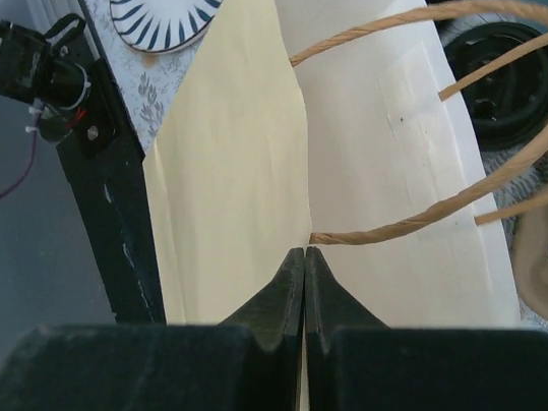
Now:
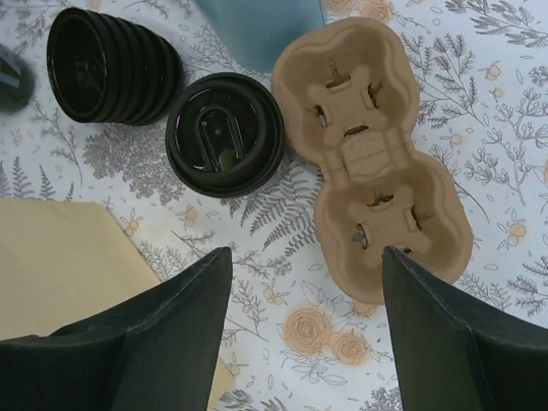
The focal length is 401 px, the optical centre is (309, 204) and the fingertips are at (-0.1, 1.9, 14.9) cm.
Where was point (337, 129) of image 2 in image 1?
out of view
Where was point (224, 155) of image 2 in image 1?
[482, 103]
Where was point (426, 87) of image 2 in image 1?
out of view
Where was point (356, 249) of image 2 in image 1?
[545, 257]
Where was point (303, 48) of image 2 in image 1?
out of view
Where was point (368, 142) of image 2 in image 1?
out of view
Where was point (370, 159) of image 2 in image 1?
out of view
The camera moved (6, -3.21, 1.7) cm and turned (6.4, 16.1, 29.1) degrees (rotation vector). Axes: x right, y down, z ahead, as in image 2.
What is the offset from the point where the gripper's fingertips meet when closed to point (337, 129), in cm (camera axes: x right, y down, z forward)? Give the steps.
Match in image 1: out of view, so can't triangulate
Estimated depth ≈ 34.4 cm
Right of the camera = (x − centre x) × depth / focal length = (337 − 309) × 34.4 / 401 = 2.4 cm
Down from the camera = (y − centre y) × depth / focal length = (129 − 204) × 34.4 / 401 = -6.4 cm
Offset = (right, down, depth) − fingertips = (2.4, -6.4, 34.4) − (-0.1, 1.9, 14.9) = (2.5, -8.3, 19.5) cm
If I closed now, would that point be between the fingertips? no
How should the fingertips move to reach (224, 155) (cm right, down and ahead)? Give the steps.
Match in image 1: (482, 103)
Lens distortion: small
Corrected for the turn = (482, 103) rotated by (-6.4, -16.1, -29.1) degrees = (309, 114)
Shift in x = 309 − 224 = 85 px
Pixels from centre = 309 − 309 = 0 px
Depth = (focal length × move right − pixels from centre × move ahead) / shift = (401 × 6 − 0 × 1.7) / 85 = (2406 − 0) / 85 = 2406 / 85 = 28.3 cm
Right of the camera = (x − centre x) × depth / focal length = (224 − 309) × 28.3 / 401 = -6.0 cm
Down from the camera = (y − centre y) × depth / focal length = (155 − 204) × 28.3 / 401 = -3.5 cm
Offset = (right, down, depth) − fingertips = (-6.0, -3.5, 28.3) − (-0.1, 1.9, 14.9) = (-5.9, -5.4, 13.4) cm
If I closed now, would that point be between the fingertips? no
